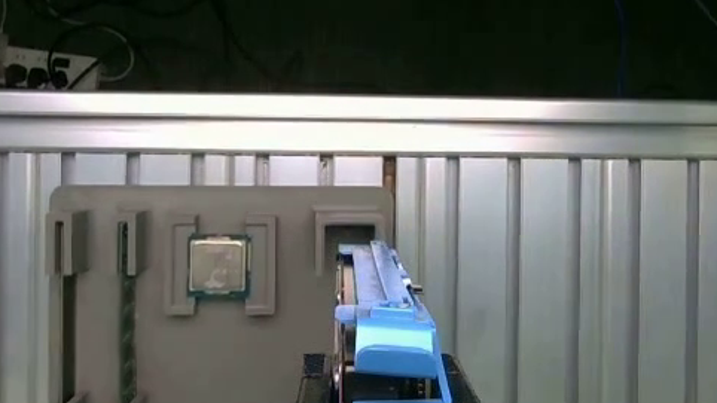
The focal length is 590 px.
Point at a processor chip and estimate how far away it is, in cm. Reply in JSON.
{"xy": [219, 272], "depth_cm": 34.4}
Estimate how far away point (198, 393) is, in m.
0.356
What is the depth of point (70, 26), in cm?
118.0
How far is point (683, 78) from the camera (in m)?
1.216
